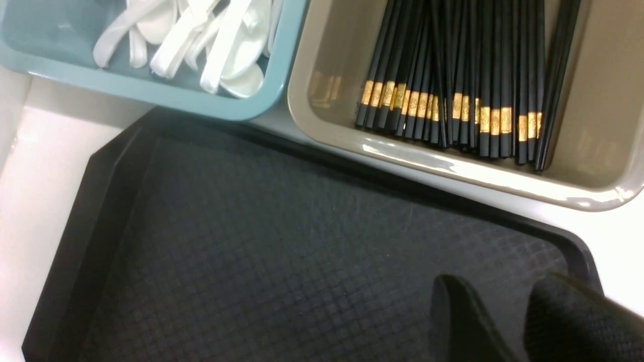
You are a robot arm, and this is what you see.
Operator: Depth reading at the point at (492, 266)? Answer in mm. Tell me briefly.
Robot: About 354 mm from the camera.
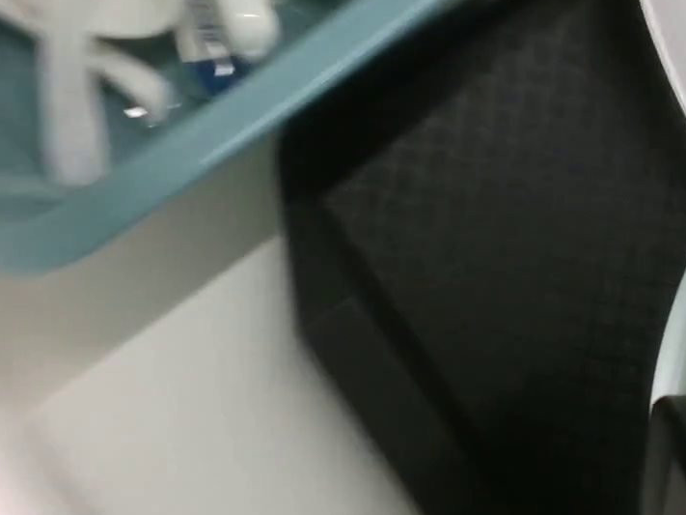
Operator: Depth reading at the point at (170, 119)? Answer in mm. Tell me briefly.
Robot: About 303 mm from the camera.
